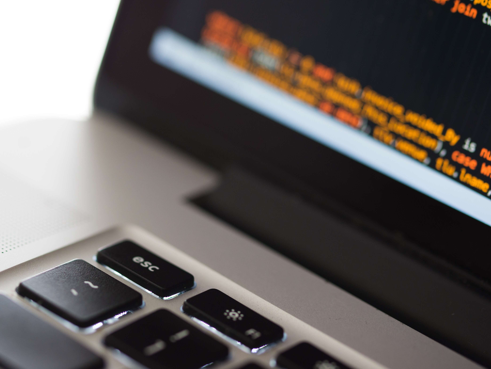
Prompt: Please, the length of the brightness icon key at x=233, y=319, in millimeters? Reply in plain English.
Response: I'd guess 16 mm.

